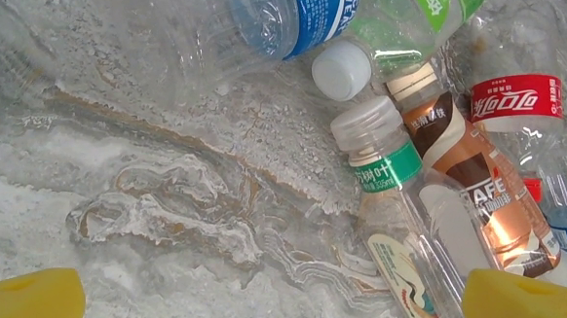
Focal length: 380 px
### To pass between the red-labelled bottle at pixel (515, 103) and the green-labelled bottle at pixel (418, 6) without going around either, which side of the red-labelled bottle at pixel (515, 103) should the fingers skim past, right or left?
Left

### Turned a quarter turn counterclockwise, would the green-labelled bottle at pixel (418, 6) sit above the red-labelled bottle at pixel (515, 103) in the picture?
No

### Which has less clearance from the photo's top edge, the green-labelled bottle at pixel (418, 6) or the red-labelled bottle at pixel (515, 103)?
The green-labelled bottle

